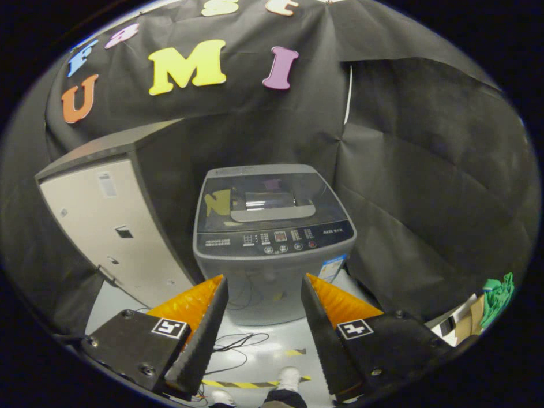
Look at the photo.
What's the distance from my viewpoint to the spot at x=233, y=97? ~27.6 inches
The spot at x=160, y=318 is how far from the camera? ~2.5 inches
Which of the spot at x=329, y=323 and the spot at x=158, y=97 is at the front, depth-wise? The spot at x=329, y=323
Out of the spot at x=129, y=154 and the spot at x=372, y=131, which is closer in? The spot at x=129, y=154
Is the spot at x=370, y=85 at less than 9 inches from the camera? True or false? False
